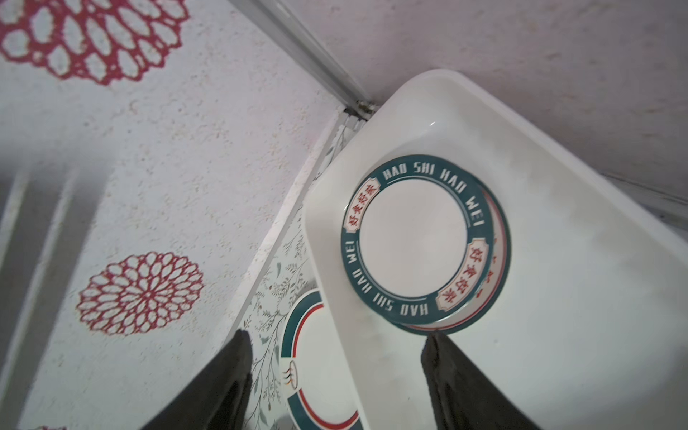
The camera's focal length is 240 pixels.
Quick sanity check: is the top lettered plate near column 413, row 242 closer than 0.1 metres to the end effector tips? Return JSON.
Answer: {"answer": false}
